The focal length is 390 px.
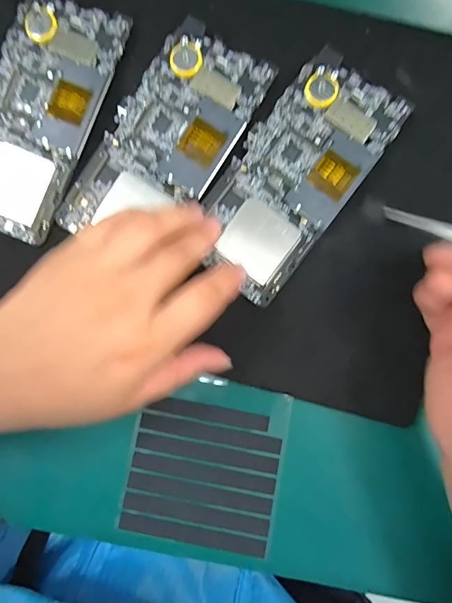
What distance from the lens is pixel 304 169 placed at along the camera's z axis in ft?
0.806

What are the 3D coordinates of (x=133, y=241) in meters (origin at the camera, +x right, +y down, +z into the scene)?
(-0.046, -0.030, 0.197)

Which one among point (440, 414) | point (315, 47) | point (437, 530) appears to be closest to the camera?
point (440, 414)

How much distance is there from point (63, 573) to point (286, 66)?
0.376 metres

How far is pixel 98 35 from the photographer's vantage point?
0.826 ft

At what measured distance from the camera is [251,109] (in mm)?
248

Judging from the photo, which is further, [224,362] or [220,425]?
[220,425]

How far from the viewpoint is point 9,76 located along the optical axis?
9.96 inches

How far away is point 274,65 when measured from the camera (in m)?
0.247

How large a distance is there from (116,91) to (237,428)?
0.231 meters

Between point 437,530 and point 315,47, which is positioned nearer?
point 437,530

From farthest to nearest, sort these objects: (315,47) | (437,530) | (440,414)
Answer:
1. (315,47)
2. (437,530)
3. (440,414)

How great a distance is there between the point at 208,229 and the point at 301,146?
8.1 centimetres

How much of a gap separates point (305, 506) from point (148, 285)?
0.167m

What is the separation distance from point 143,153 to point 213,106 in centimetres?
5.3

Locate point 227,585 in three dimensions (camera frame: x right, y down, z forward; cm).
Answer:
(0.1, 21.9, 30.1)

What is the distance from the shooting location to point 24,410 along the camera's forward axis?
0.182m

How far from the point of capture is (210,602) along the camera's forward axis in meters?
0.283

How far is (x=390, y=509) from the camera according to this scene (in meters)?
0.231

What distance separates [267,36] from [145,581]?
38.1 cm

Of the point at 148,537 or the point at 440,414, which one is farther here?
the point at 148,537

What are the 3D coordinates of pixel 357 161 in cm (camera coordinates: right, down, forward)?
(8.1, -8.6, 24.1)

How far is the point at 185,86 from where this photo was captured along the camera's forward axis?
24.9 centimetres
